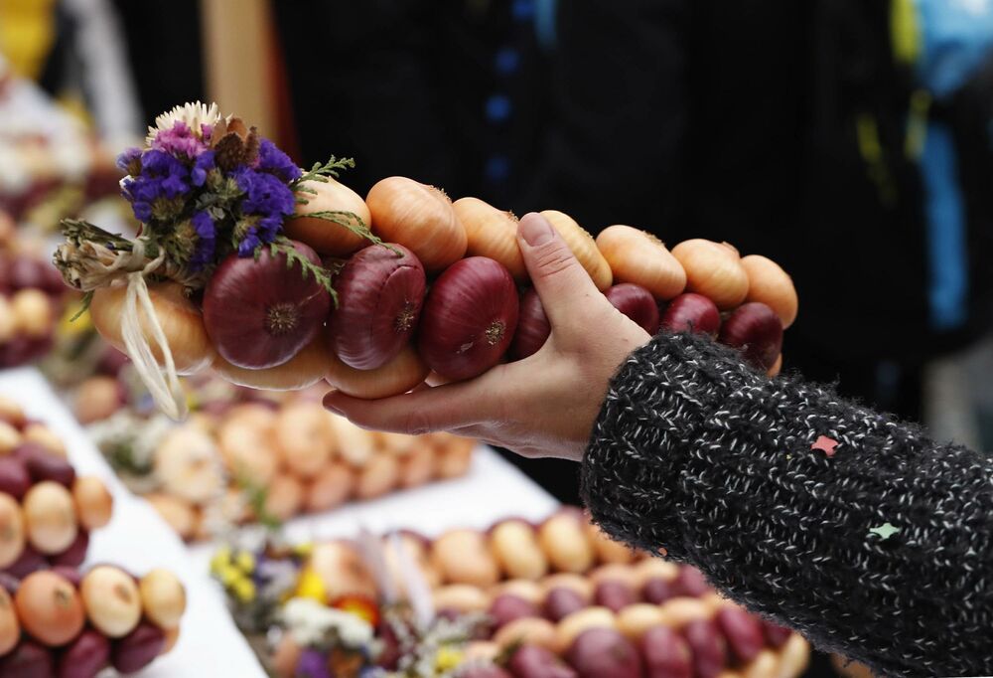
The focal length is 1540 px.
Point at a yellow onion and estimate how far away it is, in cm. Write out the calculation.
Location: (170, 321)
Edge pixels: (93, 297), (212, 346)
Size in pixels = √((212 - 93)² + (346 - 297)²) = 129 px
Physical size ≈ 5.4 cm
Depth = focal length × physical size / size in pixels = 1540 × 5.4 / 129 = 64.5 cm
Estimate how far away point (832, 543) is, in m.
0.62
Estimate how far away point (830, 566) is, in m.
0.62
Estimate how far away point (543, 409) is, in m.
0.69
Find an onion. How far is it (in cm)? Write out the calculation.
Location: (264, 308)
Edge pixels: (211, 339), (320, 264)
Size in pixels = √((320 - 211)² + (339 - 264)²) = 132 px
Physical size ≈ 5.5 cm
Depth = focal length × physical size / size in pixels = 1540 × 5.5 / 132 = 64.2 cm
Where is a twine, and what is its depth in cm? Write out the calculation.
Location: (136, 336)
Edge pixels: (126, 253), (170, 418)
Size in pixels = √((170 - 126)² + (418 - 253)²) = 171 px
Physical size ≈ 6.9 cm
Depth = focal length × physical size / size in pixels = 1540 × 6.9 / 171 = 62.1 cm
